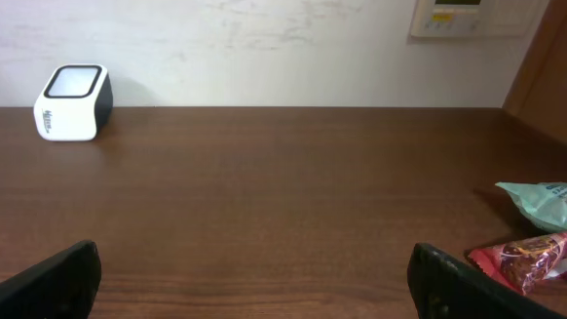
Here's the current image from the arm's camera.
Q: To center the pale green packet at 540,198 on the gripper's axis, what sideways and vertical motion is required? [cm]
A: Move the gripper 30.0 centimetres right and 11.8 centimetres down.
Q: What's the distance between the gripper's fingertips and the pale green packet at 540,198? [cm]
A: Distance is 38.2 centimetres.
